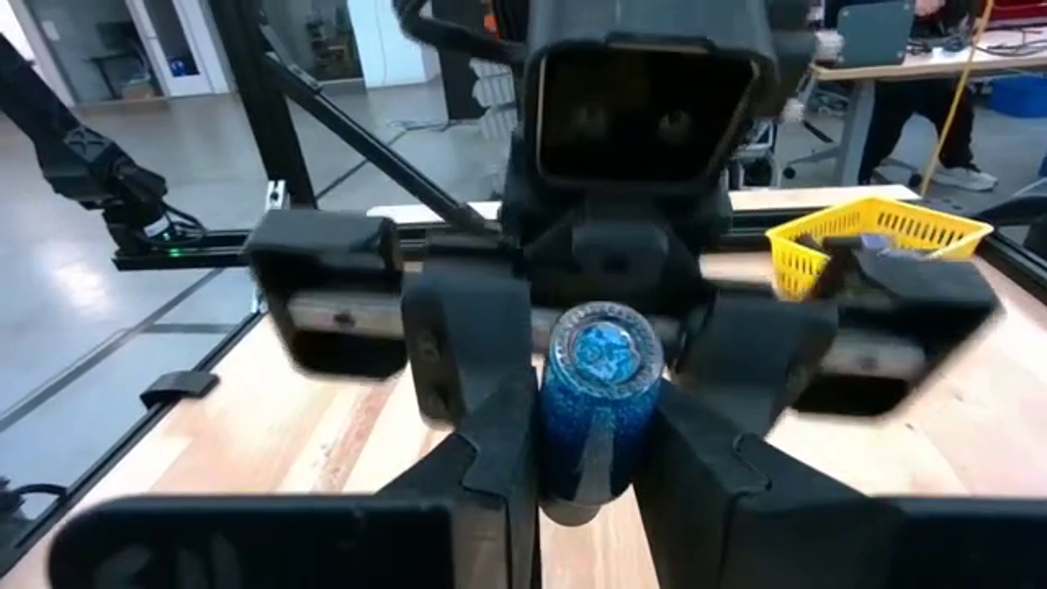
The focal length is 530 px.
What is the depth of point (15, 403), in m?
1.87
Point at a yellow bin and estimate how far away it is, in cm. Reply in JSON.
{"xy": [921, 228], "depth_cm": 49.3}
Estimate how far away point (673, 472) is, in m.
0.07
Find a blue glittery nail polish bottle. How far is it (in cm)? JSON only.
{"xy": [606, 360], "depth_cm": 7.8}
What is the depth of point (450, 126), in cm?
433.0
